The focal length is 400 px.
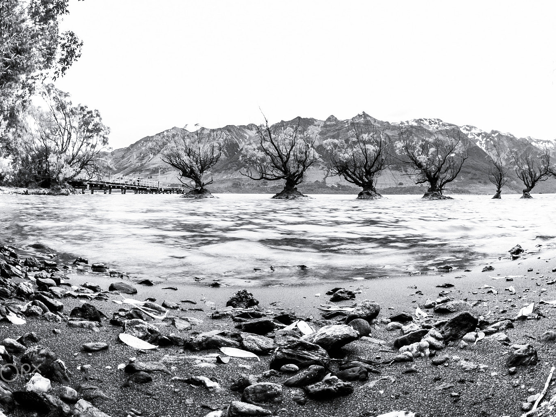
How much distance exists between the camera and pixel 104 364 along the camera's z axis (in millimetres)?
2432

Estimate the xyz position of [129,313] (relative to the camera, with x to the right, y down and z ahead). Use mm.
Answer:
(-1333, 941, 3563)

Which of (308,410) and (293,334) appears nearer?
(308,410)

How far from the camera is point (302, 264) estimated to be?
746 centimetres

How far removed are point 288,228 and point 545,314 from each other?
11.2 m

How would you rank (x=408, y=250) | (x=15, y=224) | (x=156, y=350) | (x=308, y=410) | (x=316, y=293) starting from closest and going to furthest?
(x=308, y=410) < (x=156, y=350) < (x=316, y=293) < (x=408, y=250) < (x=15, y=224)

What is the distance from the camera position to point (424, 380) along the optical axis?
2.32 m

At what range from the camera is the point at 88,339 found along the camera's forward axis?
2815 millimetres

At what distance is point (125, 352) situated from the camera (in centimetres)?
266

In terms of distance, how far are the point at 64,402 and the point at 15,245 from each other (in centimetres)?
883

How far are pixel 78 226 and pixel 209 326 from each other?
1148 cm

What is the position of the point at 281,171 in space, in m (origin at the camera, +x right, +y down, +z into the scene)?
(0.43, -5.09, 55.72)

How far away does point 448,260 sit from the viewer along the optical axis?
25.1ft

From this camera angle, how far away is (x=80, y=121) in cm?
5713

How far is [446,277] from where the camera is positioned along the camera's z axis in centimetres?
590

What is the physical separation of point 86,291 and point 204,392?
9.19 feet

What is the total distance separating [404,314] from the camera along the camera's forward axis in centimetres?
373

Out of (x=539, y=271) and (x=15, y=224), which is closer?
(x=539, y=271)

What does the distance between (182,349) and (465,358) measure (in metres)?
1.89

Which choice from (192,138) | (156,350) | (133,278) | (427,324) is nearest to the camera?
(156,350)

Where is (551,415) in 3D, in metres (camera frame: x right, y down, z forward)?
(1.10, 0.83, 1.64)

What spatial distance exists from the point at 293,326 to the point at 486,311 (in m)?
1.86

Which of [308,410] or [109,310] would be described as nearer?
[308,410]
